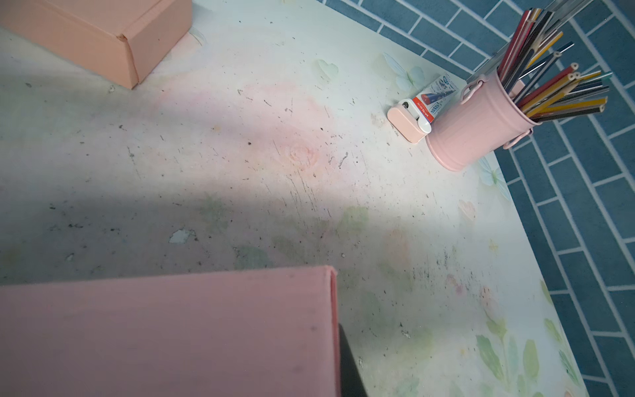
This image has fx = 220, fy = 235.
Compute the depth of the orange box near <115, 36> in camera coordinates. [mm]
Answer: 169
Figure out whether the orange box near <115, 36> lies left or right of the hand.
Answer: left
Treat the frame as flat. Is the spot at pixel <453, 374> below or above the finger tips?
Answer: below
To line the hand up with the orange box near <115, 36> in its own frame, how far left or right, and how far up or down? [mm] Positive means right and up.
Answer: -154, 119
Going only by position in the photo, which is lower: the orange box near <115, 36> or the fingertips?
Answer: the fingertips
